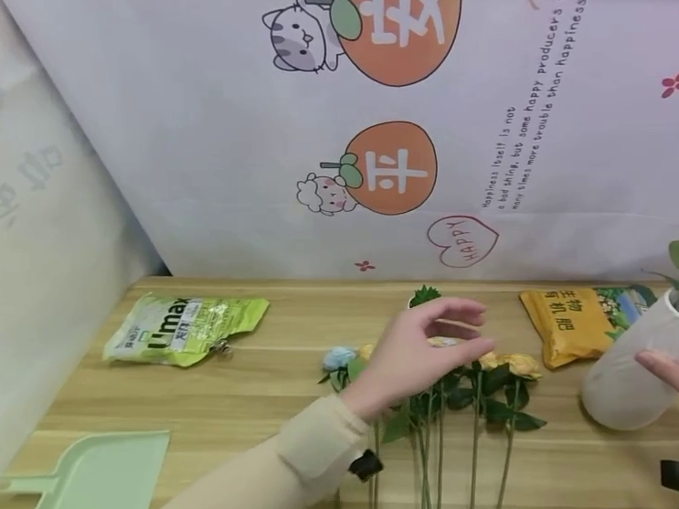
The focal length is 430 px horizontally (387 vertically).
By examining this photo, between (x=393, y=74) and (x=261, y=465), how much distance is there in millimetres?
451

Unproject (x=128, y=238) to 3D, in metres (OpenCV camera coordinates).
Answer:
(-0.345, -0.029, 0.759)

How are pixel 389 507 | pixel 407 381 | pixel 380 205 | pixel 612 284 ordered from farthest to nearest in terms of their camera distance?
pixel 612 284, pixel 380 205, pixel 389 507, pixel 407 381

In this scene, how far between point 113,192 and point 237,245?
19.3 centimetres

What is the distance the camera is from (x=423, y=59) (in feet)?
1.50

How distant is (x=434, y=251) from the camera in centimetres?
69.9

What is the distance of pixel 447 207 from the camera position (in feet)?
2.02

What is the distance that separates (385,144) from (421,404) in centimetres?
37.0

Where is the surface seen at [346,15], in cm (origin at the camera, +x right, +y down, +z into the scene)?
(0.7, -26.5, 43.2)

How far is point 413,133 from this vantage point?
0.53 meters

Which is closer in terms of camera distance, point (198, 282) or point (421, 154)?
point (421, 154)

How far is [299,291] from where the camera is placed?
0.78 m

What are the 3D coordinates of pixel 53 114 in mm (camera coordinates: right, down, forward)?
(-328, -181, 542)

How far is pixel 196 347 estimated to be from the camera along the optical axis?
671 millimetres

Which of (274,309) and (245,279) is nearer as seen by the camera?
(274,309)

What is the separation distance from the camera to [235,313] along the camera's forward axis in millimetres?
706

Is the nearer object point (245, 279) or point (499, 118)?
point (499, 118)

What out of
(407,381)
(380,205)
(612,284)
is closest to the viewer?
(407,381)

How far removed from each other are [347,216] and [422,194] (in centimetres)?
12.2

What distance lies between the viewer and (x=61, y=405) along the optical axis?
64.7cm

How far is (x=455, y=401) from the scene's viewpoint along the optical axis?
1.898 ft

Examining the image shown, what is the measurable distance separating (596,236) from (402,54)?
1.414 ft

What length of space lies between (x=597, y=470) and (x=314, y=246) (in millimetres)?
519
